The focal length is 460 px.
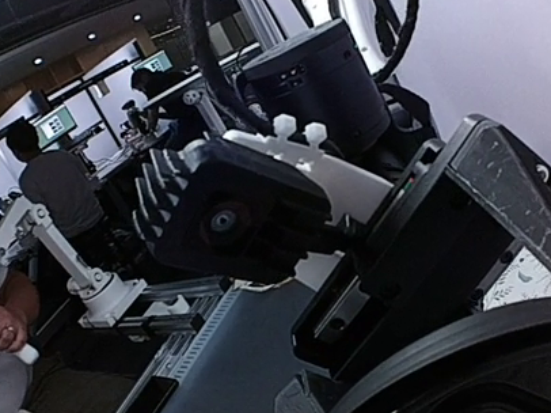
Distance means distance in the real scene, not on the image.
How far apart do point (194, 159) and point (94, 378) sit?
3.247 feet

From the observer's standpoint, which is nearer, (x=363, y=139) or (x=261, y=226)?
(x=261, y=226)

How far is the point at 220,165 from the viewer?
0.119m

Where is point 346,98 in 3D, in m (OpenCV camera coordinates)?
(0.031, -0.049, 0.202)

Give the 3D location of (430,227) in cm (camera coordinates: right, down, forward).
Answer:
(5.0, 0.7, 14.4)

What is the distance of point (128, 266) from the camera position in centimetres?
336.9

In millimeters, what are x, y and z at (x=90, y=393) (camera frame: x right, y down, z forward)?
(-408, 394, 892)

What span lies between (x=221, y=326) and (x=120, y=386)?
0.279 m

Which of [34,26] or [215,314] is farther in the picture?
[34,26]

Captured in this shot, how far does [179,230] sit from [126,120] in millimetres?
4076

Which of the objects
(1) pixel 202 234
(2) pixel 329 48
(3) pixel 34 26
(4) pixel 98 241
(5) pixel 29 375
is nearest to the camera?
(1) pixel 202 234

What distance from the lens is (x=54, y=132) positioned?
3361 mm

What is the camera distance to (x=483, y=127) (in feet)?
0.416

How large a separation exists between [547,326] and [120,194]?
3606mm

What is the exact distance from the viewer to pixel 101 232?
293.6 cm

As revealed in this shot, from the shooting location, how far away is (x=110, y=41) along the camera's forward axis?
4742mm

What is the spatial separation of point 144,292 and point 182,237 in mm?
998

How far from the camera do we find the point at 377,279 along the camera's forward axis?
152 mm

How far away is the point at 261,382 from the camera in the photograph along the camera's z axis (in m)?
0.635

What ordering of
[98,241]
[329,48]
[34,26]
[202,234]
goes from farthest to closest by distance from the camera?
[34,26], [98,241], [329,48], [202,234]

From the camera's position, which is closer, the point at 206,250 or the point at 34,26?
the point at 206,250

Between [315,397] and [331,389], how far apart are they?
0.41 inches

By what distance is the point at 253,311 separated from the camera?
80.6 cm
